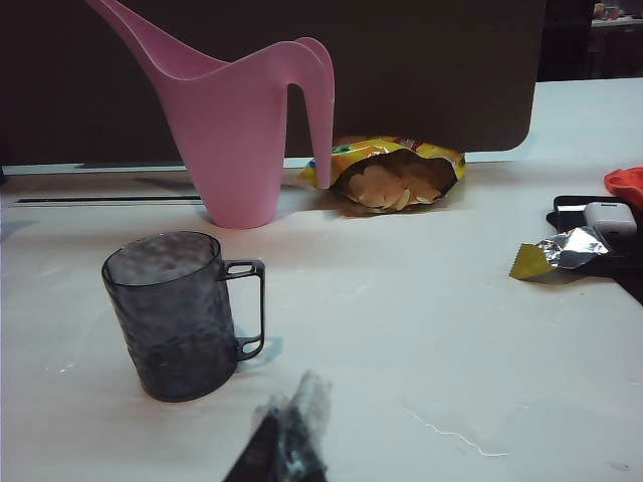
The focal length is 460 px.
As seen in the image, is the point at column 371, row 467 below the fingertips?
yes

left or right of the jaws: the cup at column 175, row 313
left

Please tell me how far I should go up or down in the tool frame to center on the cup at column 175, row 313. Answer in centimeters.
down by 11 cm

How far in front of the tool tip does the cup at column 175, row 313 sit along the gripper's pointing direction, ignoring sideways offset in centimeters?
about 16 cm

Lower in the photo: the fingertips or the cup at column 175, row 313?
the fingertips

